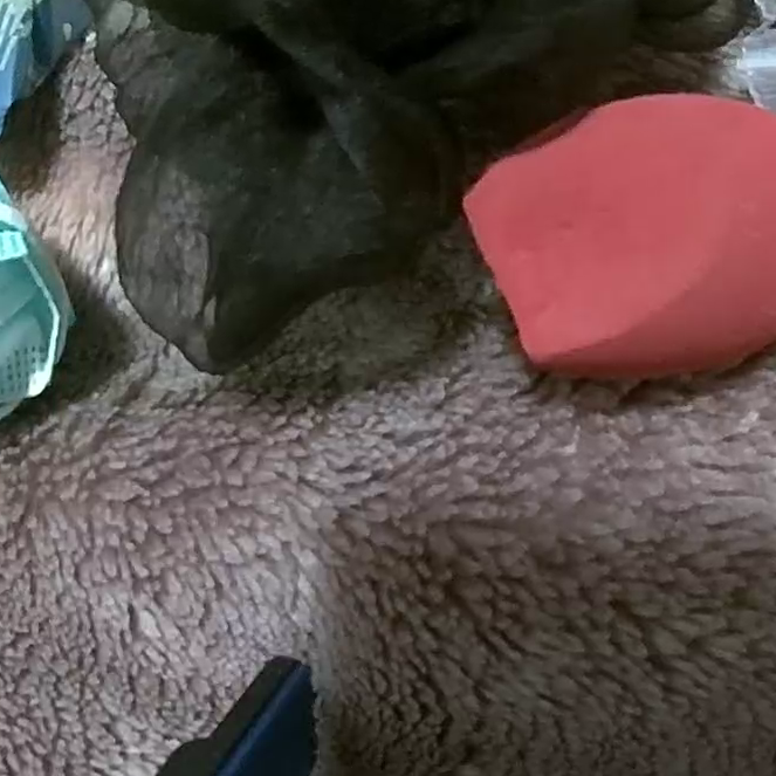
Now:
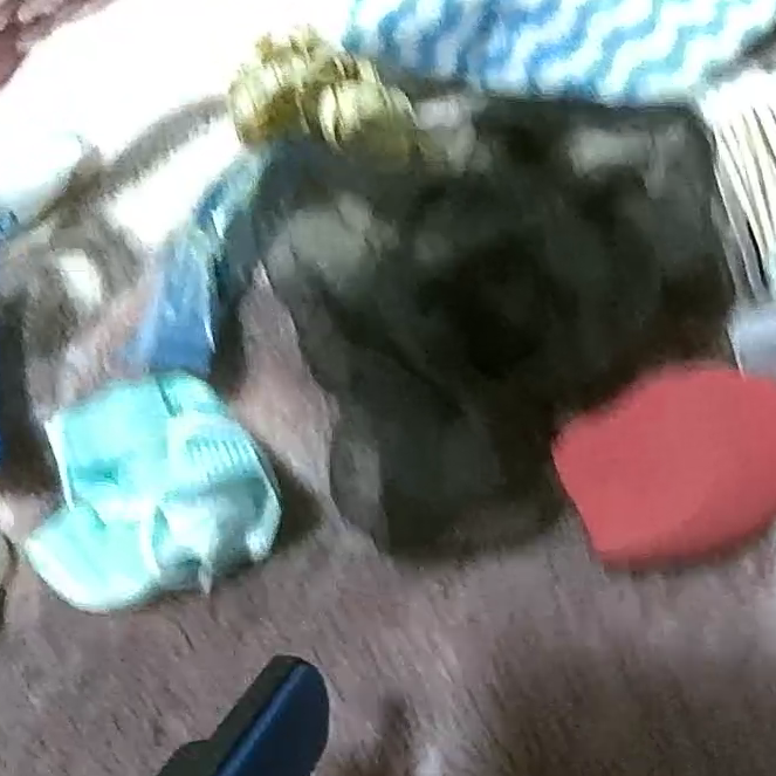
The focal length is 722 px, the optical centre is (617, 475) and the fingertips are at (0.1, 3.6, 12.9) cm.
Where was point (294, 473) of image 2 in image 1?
[100, 286]
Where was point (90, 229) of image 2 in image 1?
out of view
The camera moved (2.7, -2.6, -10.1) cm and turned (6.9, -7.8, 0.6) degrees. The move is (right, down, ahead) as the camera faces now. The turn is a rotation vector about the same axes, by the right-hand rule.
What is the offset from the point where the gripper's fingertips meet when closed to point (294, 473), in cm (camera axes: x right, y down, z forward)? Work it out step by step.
In image 1: (100, 286)
Lens distortion: too large to triangulate
Depth by eye ~ 17.1 cm
Right of the camera ~ -8.2 cm
Down from the camera ~ -0.1 cm
Offset = (right, down, depth) - fingertips = (-8.2, -0.1, 17.1) - (0.1, 3.6, 12.9) = (-8.3, -3.7, 4.2) cm
Would closing now pinch that exact spot? no
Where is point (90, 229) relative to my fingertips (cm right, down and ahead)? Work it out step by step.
In image 1: out of view, so can't triangulate
Depth by eye ~ 19.9 cm
Right of the camera ~ -19.1 cm
Down from the camera ~ -8.9 cm
Offset = (right, down, depth) - fingertips = (-19.1, -8.9, 19.9) - (0.1, 3.6, 12.9) = (-19.2, -12.5, 7.0) cm
Would closing now pinch that exact spot? no
